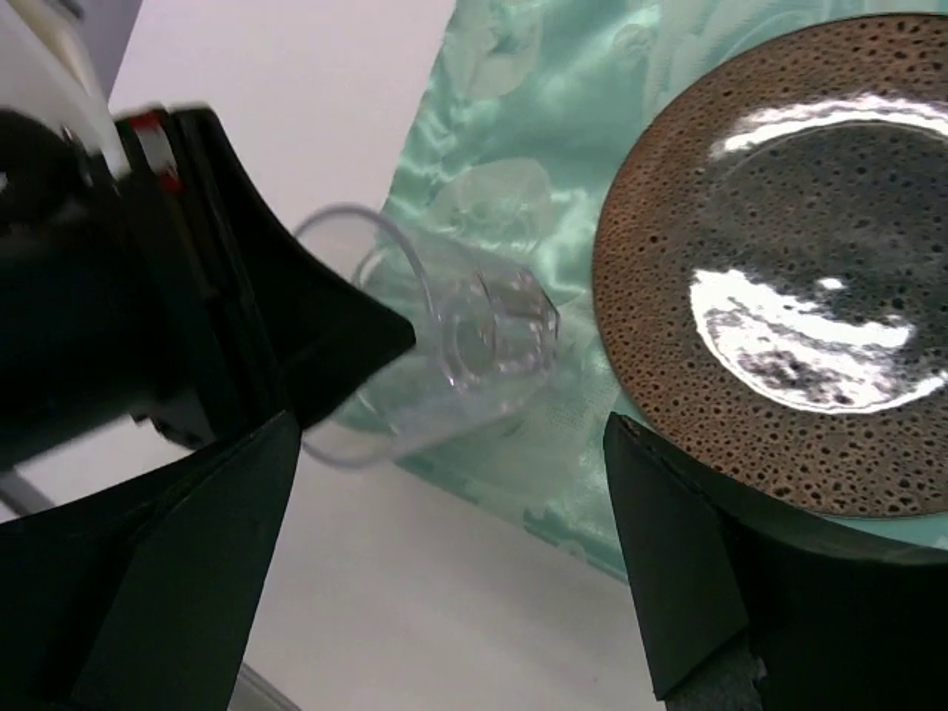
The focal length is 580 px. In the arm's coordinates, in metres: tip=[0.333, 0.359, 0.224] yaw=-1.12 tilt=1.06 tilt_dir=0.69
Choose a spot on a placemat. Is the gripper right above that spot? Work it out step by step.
Placemat: at (504, 163)
Going straight down, the gripper lands at: (601, 434)
Error right in the picture ~ -0.056 m
Error up in the picture ~ 0.171 m
Picture right, in the arm's axes = (cos(yaw), sin(yaw)) = (cos(-1.12), sin(-1.12)) = (0.436, -0.900)
Picture up, in the arm's axes = (-sin(yaw), cos(yaw)) = (0.900, 0.436)
Move = error right * picture right + error up * picture up = -0.056 * (0.436, -0.900) + 0.171 * (0.900, 0.436) = (0.129, 0.125) m
New position = tip + move = (0.333, 0.359) + (0.129, 0.125) = (0.462, 0.484) m
Length of the move = sqrt(0.129**2 + 0.125**2) = 0.180 m
Lined up (within 0.02 m)? 0.180 >= 0.02, so no
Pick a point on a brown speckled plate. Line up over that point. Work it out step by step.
Brown speckled plate: at (785, 267)
Going straight down, the gripper lands at: (601, 434)
Error right in the picture ~ 0.099 m
Error up in the picture ~ 0.087 m
Picture right, in the arm's axes = (cos(yaw), sin(yaw)) = (cos(-1.12), sin(-1.12)) = (0.436, -0.900)
Picture up, in the arm's axes = (-sin(yaw), cos(yaw)) = (0.900, 0.436)
Move = error right * picture right + error up * picture up = 0.099 * (0.436, -0.900) + 0.087 * (0.900, 0.436) = (0.121, -0.051) m
New position = tip + move = (0.333, 0.359) + (0.121, -0.051) = (0.454, 0.308) m
Length of the move = sqrt(0.121**2 + (-0.051)**2) = 0.131 m
Already lined up (within 0.02 m)? 0.131 >= 0.02, so no
